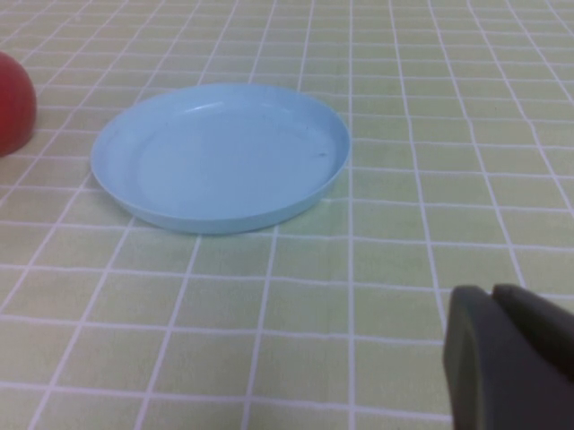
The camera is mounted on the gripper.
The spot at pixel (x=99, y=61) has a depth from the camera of 58 centimetres.
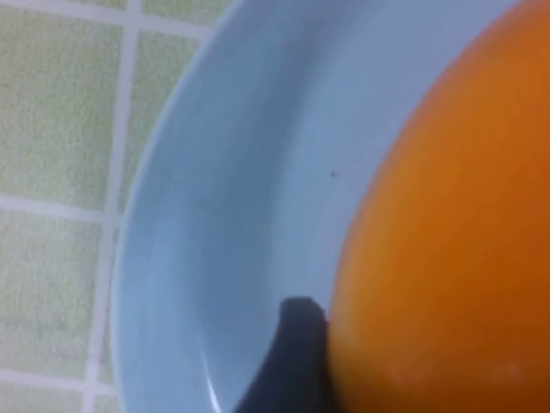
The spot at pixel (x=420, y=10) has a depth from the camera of 16 centimetres.
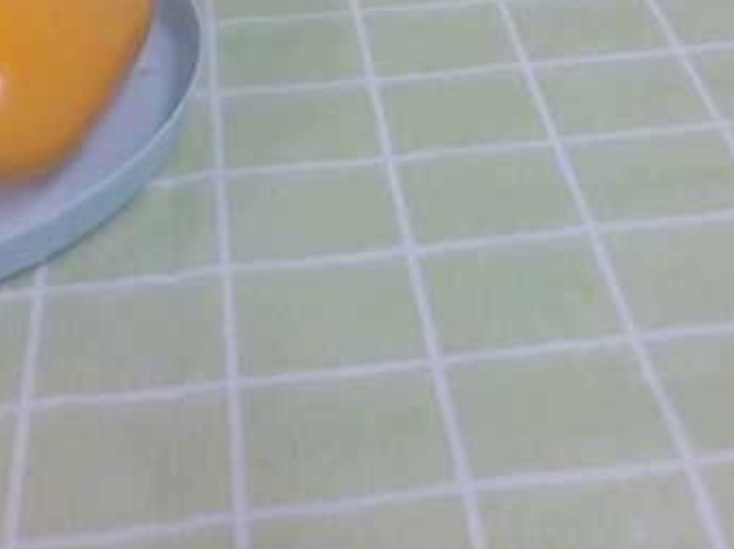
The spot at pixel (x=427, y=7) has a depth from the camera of 45 centimetres.
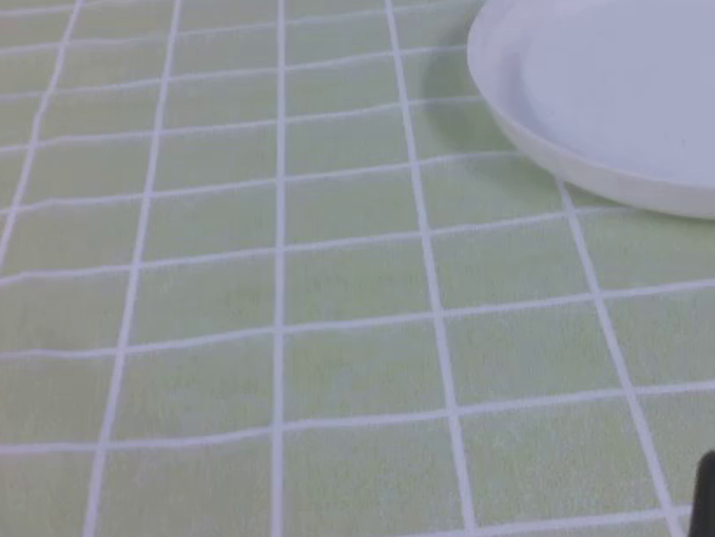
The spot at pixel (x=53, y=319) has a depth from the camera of 34 centimetres.
